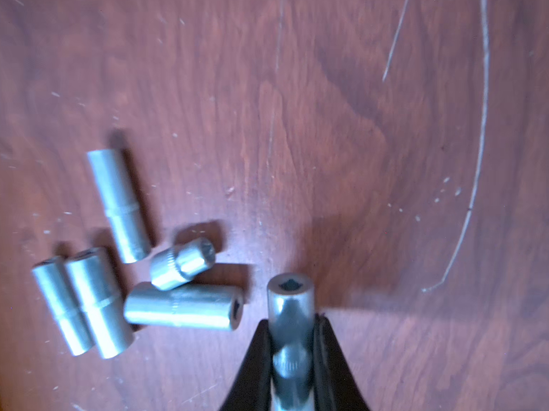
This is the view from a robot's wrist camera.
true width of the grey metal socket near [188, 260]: 0.015 metres
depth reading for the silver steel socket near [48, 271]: 0.110 metres
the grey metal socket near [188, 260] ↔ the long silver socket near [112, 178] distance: 0.042 metres
